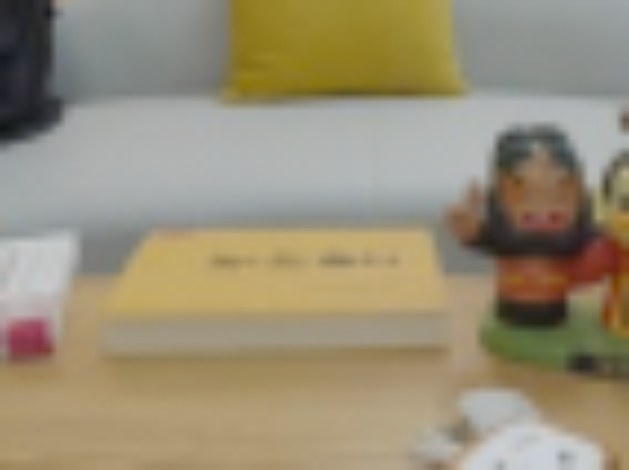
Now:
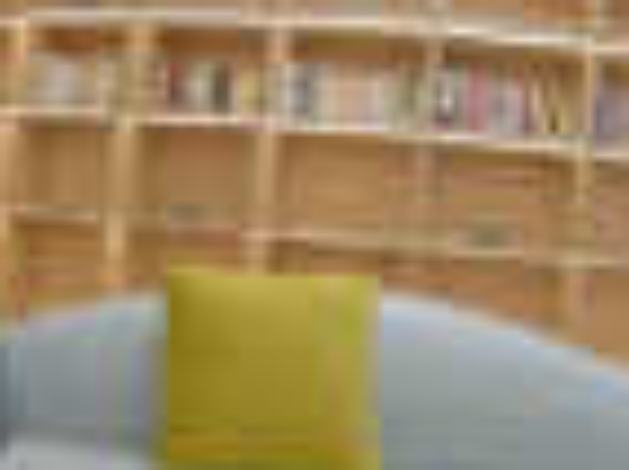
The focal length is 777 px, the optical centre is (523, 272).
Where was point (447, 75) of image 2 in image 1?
out of view
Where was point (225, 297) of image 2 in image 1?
out of view
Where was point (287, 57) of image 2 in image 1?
out of view
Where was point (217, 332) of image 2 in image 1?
out of view
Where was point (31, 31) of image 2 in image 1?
out of view
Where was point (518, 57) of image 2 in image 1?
out of view
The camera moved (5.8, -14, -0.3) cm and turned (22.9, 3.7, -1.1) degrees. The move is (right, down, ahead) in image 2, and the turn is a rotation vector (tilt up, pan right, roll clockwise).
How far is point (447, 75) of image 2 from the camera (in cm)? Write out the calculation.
In image 1: out of view, so can't triangulate
Depth by eye ≈ 281.6 cm
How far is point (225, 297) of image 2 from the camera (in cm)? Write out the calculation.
In image 1: out of view, so can't triangulate
Depth by eye ≈ 128.4 cm
